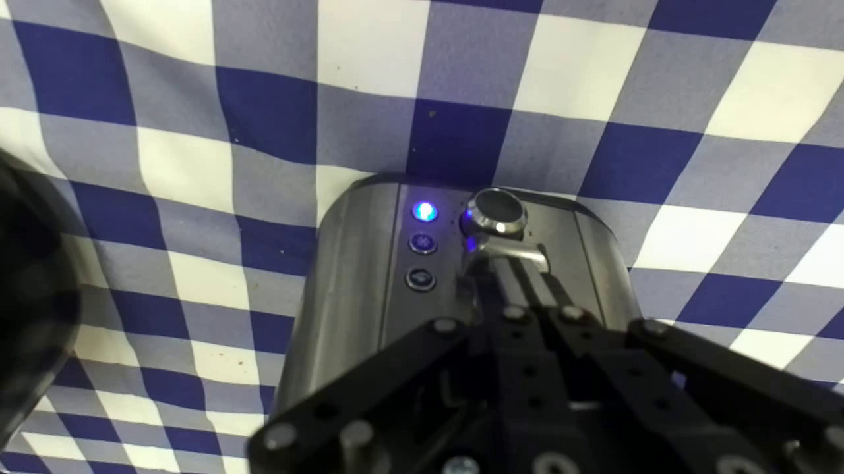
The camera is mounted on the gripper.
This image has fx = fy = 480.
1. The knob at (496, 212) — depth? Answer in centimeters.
Around 19.1 centimeters.
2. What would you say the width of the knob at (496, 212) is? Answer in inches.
Something like 1.0 inches.
